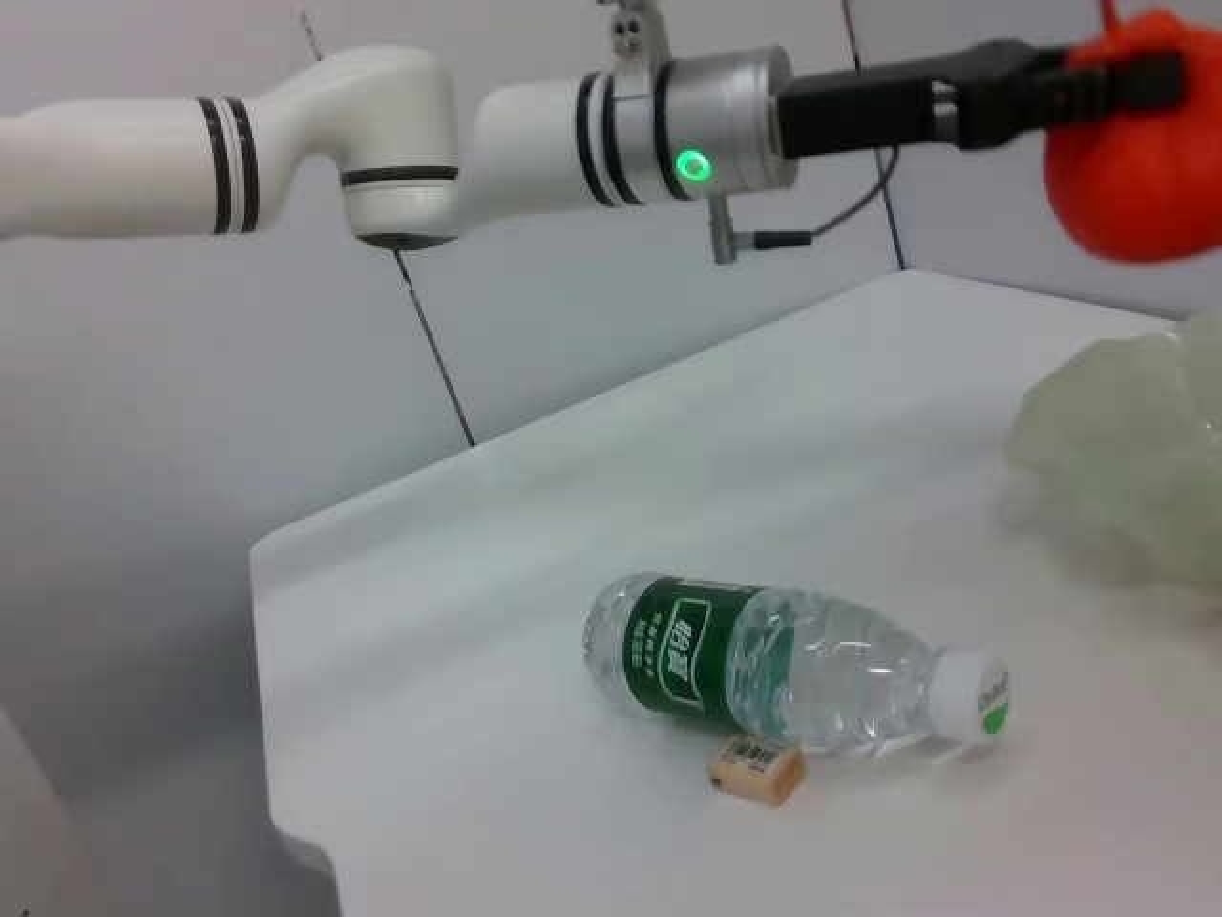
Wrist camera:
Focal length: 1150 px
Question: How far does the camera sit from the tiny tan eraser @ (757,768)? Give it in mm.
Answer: approx. 443 mm

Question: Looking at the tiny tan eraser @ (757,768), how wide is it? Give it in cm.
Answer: approx. 2.3 cm

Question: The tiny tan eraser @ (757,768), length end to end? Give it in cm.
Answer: approx. 3.3 cm

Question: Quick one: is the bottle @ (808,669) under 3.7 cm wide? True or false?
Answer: false

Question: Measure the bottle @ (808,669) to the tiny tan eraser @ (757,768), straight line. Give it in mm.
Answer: approx. 43 mm

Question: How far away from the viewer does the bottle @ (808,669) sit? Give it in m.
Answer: approx. 0.439 m

